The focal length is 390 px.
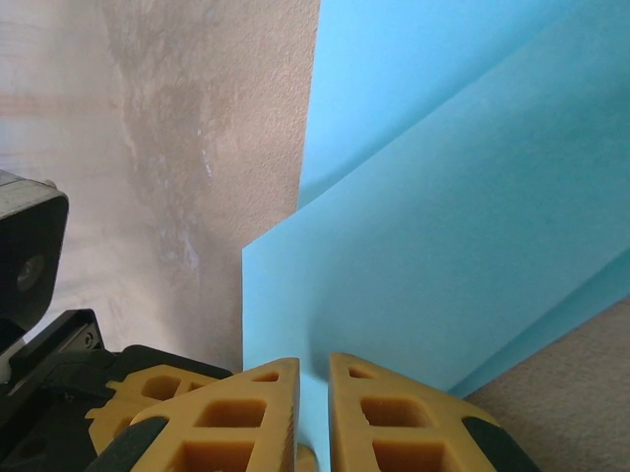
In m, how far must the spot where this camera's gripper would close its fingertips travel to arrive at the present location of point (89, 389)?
0.07

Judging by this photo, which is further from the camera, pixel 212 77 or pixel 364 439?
pixel 212 77

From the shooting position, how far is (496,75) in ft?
0.17

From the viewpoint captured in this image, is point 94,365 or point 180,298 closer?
point 94,365

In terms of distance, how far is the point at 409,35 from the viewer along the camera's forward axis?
6.8 cm

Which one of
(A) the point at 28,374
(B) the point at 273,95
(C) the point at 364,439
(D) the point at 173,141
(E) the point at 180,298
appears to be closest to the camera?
(C) the point at 364,439

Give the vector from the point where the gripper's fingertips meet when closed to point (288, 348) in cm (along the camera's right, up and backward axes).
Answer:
(-0.7, 0.4, -0.6)

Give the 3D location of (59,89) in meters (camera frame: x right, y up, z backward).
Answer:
(-0.174, 0.099, -0.264)

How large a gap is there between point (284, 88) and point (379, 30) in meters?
0.03

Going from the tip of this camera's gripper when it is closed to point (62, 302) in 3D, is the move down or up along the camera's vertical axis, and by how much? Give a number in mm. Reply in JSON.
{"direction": "down", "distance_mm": 46}

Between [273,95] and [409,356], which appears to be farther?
[273,95]

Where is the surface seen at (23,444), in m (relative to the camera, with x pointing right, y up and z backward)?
(-0.074, -0.054, -0.099)

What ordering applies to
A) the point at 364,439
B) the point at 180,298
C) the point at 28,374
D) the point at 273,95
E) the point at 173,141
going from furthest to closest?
the point at 180,298, the point at 173,141, the point at 28,374, the point at 273,95, the point at 364,439

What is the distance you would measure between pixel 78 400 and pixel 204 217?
0.07 meters

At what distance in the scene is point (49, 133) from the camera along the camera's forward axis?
317mm

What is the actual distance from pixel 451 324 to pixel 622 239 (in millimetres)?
28

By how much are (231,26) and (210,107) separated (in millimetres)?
27

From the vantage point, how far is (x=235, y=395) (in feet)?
0.24

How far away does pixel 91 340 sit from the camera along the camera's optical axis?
155 mm

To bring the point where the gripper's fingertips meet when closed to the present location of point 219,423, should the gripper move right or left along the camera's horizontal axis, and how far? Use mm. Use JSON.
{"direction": "left", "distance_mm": 18}

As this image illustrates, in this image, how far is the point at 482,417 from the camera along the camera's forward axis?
2.51 inches

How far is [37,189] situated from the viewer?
95mm

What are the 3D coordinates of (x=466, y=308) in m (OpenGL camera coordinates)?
(0.025, -0.012, -0.064)

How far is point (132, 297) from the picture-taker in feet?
0.77

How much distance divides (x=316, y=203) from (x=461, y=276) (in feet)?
0.11

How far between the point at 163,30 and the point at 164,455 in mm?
139

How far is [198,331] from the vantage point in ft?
0.56
